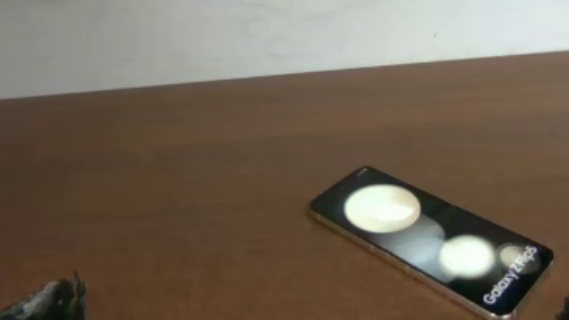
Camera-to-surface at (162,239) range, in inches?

15.4 in

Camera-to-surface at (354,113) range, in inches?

20.3 in

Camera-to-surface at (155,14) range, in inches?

23.2 in

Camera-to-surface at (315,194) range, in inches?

16.3 in

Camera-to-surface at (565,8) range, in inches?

21.7 in

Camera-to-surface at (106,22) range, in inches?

23.6 in

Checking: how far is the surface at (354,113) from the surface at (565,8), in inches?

11.2 in

